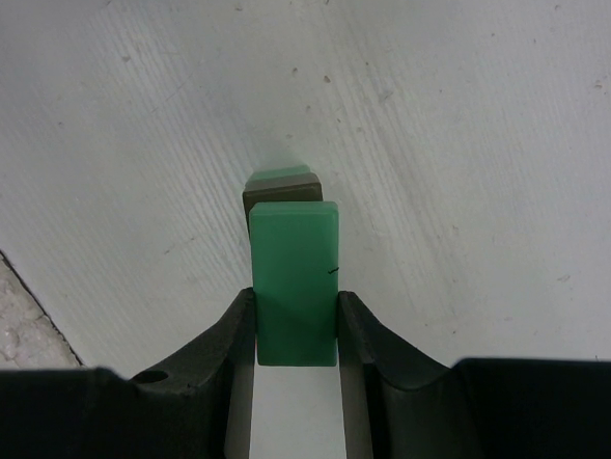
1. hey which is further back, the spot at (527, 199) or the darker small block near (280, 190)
Looks like the spot at (527, 199).
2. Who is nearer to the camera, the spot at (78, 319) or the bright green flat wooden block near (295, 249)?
Looks like the bright green flat wooden block near (295, 249).
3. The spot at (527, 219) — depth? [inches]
8.4 inches.
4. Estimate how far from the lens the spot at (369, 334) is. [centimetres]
Estimated at 9.9 centimetres.
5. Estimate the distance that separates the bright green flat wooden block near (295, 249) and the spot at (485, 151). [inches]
It comes to 4.9 inches.
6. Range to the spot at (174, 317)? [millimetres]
The spot at (174, 317) sits about 220 millimetres away.
